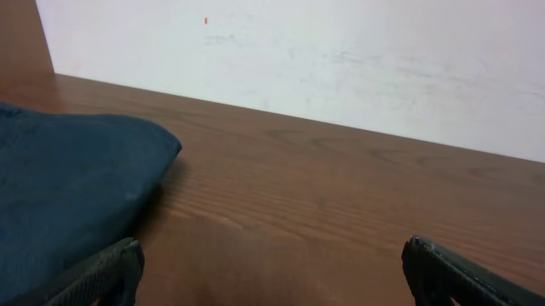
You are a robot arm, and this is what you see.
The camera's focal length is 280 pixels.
[INFO] end effector to the black fabric near (86, 161) axial: 15.5 cm
[INFO] end effector lateral offset to the black fabric near (86, 161): 17.5 cm to the left
